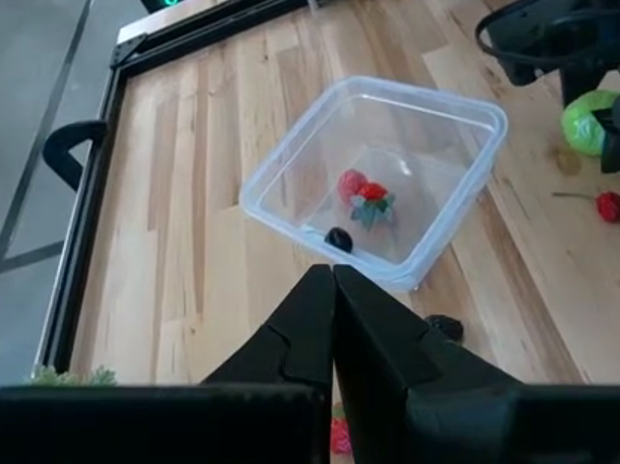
If this photo were mirrored horizontally, on which side of the red strawberry at (353, 179) would the gripper appear, right or left? Answer: Right.
After img = np.fliplr(img), which side of the bright green ball is the red strawberry at (353, 179) on, right or left? Answer: Right.
Which of the dark berry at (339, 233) or the bright green ball leaves more empty space between itself and the bottom of the image? Answer: The bright green ball.
Which border of the image, left or right, is farther from the bright green ball? Answer: Left.
